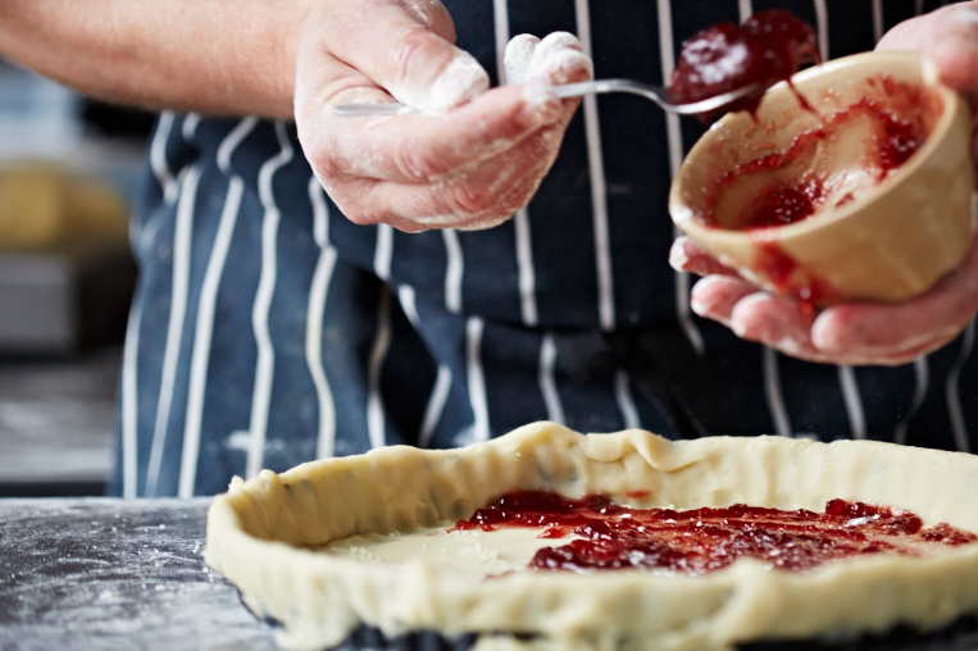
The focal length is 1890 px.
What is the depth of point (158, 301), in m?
1.02
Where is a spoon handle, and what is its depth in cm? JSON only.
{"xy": [556, 91], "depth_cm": 68.4}
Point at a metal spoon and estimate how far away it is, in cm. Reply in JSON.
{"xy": [583, 90], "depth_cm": 67.7}
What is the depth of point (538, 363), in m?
0.94
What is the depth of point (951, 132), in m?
0.64
